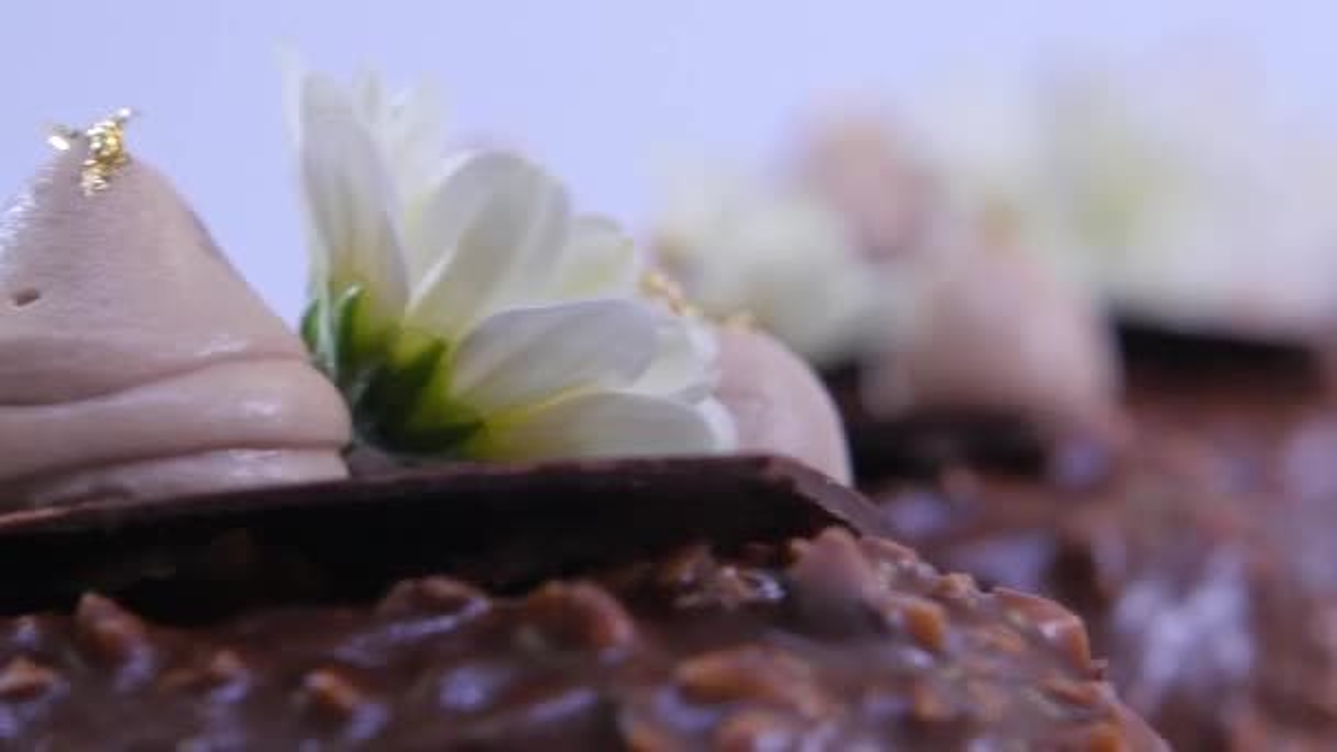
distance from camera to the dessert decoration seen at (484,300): 17 cm
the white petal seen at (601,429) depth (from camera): 17 cm
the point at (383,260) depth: 17 cm
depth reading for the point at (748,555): 16 cm
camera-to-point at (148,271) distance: 16 cm
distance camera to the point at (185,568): 15 cm
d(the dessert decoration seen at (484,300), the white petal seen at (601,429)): 1 cm
